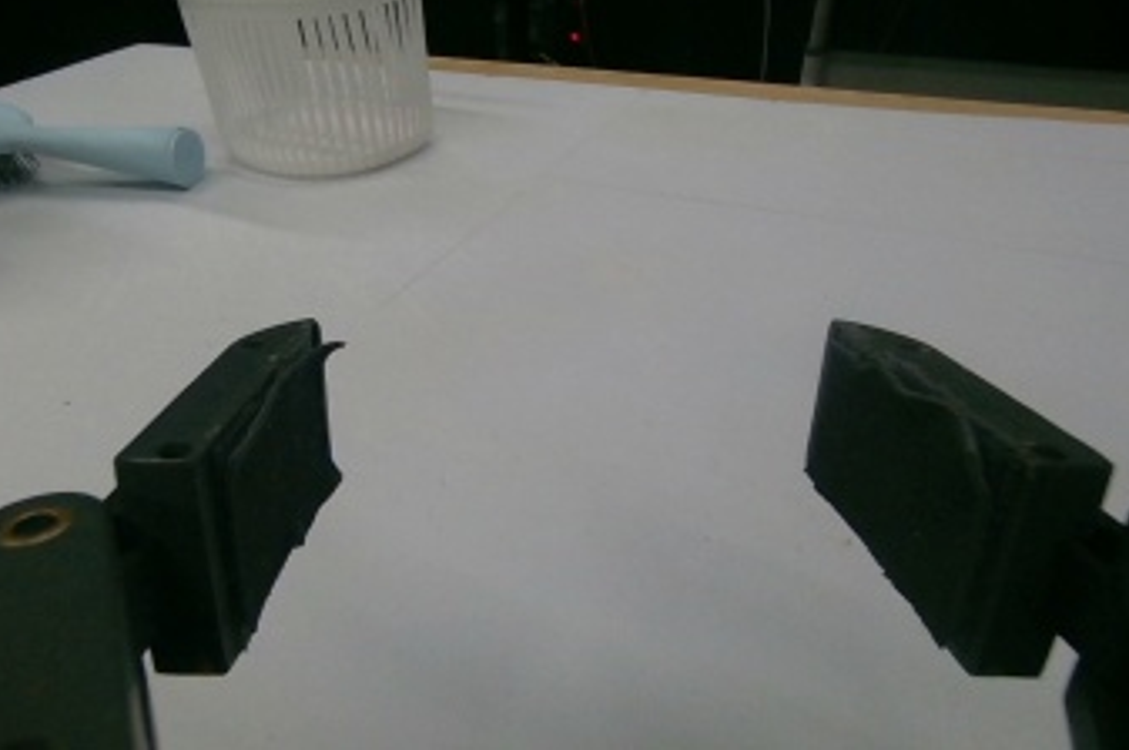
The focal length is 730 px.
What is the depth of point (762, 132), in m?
0.40
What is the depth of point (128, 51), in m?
0.66
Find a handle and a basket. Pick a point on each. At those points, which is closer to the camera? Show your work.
Handle: at (159, 155), depth ≈ 37.2 cm
Basket: at (303, 21), depth ≈ 33.0 cm
Compare the depths: 33.0 < 37.2
Closer: basket
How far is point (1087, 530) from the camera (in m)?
0.07
